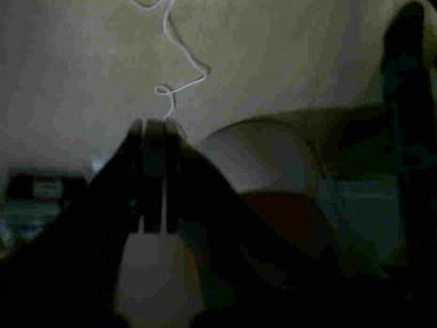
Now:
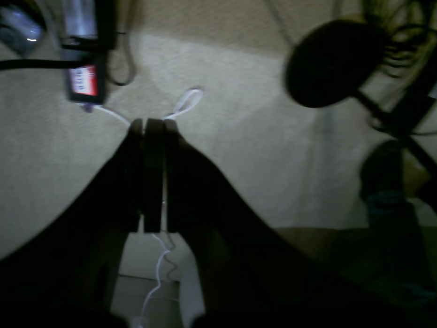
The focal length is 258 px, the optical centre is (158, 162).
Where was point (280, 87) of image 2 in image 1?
out of view
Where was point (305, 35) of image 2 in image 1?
out of view
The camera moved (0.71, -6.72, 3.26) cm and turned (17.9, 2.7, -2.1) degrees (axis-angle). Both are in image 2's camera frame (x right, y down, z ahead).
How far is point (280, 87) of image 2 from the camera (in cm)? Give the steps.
In image 1: out of view, so can't triangulate
Depth by eye ≈ 36.6 cm
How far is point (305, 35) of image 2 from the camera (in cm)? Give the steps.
In image 1: out of view, so can't triangulate
Depth by eye ≈ 32.2 cm
